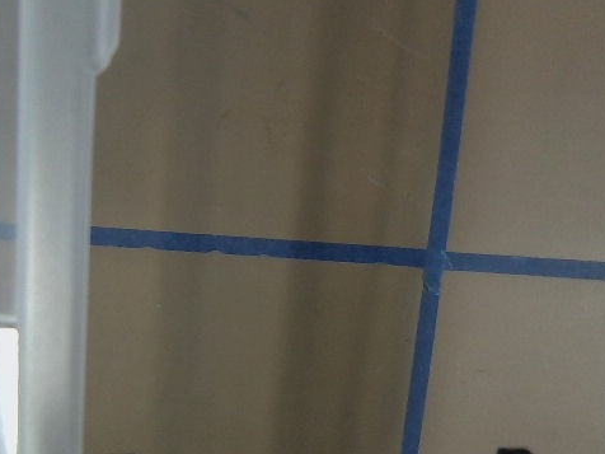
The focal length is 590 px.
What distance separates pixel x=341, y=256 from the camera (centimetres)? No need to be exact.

About 31 cm

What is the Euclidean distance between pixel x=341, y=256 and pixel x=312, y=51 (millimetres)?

About 104 mm

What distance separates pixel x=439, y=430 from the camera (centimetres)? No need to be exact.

About 33 cm

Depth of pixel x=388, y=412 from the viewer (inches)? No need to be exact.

About 13 in

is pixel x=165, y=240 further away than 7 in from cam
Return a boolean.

True

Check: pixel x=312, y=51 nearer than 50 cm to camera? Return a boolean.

True

